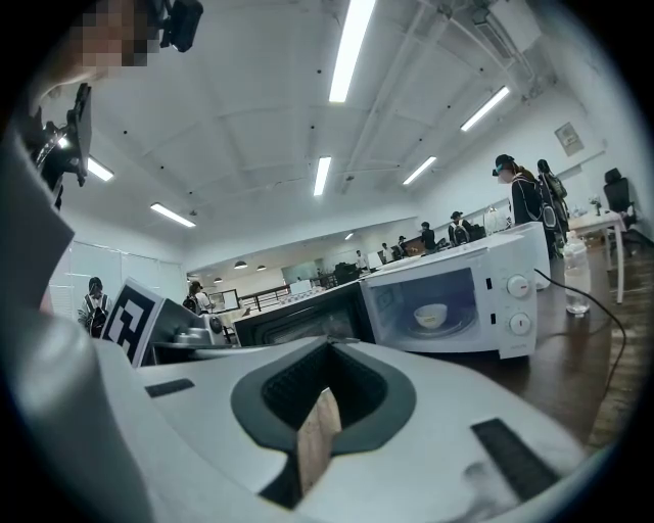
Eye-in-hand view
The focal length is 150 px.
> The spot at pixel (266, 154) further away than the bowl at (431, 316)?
Yes
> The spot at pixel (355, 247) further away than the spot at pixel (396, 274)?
Yes
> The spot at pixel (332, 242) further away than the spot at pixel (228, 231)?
Yes
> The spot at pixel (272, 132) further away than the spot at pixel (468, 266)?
Yes
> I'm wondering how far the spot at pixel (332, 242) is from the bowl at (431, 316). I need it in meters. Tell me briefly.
4.52 m or so.
